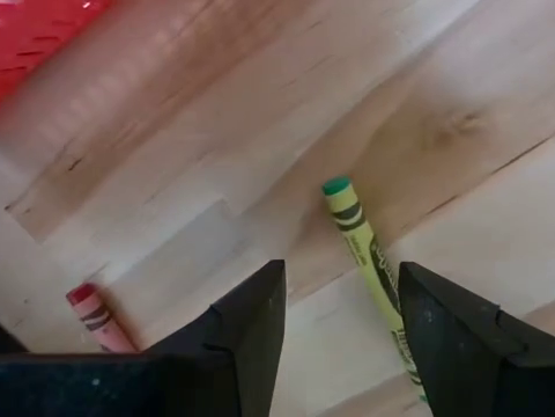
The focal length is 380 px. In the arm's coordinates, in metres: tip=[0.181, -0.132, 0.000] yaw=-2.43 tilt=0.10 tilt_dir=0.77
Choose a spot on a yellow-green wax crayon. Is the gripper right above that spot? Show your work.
Yellow-green wax crayon: pixel (367, 248)
Where the gripper would land: (344, 258)
Offset right in the picture ≈ 0.007 m
Offset up in the picture ≈ 0.006 m
Picture right, in the arm's axes = (cos(yaw), sin(yaw)) = (cos(-2.43), sin(-2.43)) = (-0.757, -0.653)
Picture up, in the arm's axes = (-sin(yaw), cos(yaw)) = (0.653, -0.757)
Move = offset right × picture right + offset up × picture up = 0.007 × (-0.757, -0.653) + 0.006 × (0.653, -0.757) = (-0.001, -0.009) m
New position = tip + move = (0.181, -0.132) + (-0.001, -0.009) = (0.180, -0.141) m
Length of the move = √((-0.001)² + (-0.009)²) = 0.009 m
Lined up (within 0.02 m)? 0.009 < 0.02, so yes
